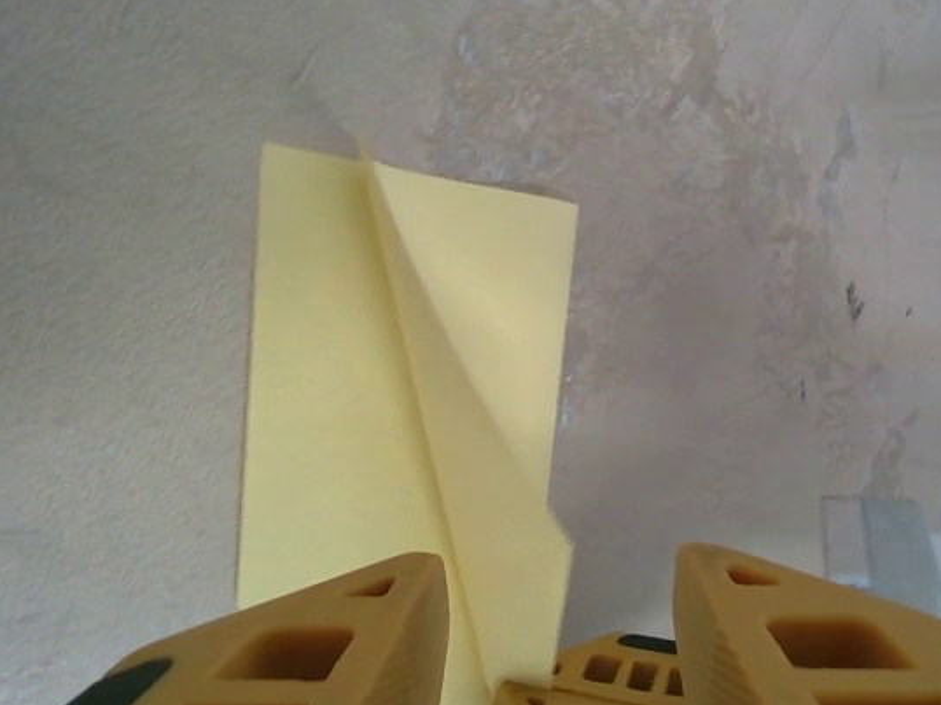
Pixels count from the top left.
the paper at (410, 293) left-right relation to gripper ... left
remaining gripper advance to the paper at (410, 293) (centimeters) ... 8.9
